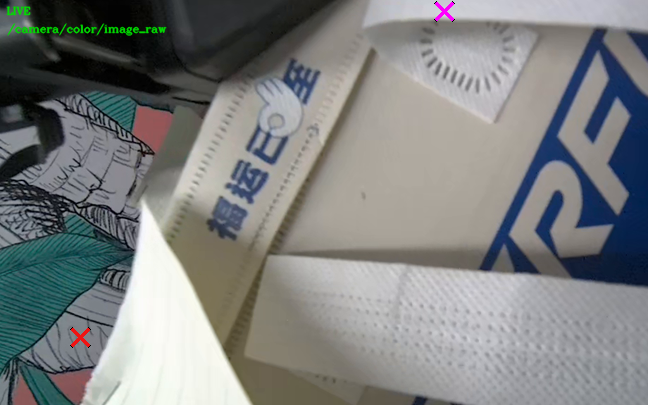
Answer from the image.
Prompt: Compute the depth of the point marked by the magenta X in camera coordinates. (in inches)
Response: 3.9 inches

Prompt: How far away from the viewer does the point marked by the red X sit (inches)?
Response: 25.5 inches

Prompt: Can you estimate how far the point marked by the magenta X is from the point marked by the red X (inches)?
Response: 26.7 inches

